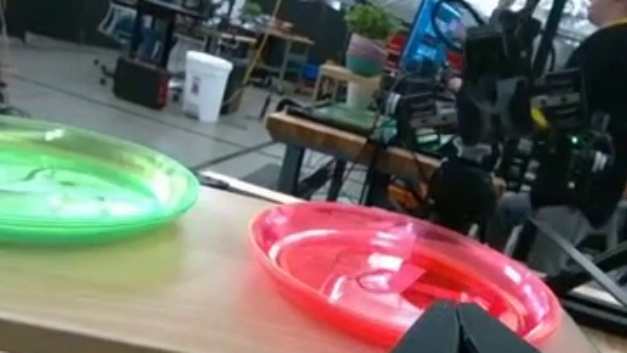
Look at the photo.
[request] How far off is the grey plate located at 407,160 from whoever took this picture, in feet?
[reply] no grey plate visible
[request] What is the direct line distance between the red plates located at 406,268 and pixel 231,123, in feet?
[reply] 17.2 feet
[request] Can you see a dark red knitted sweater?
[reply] no
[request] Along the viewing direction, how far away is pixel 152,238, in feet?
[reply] 0.9 feet
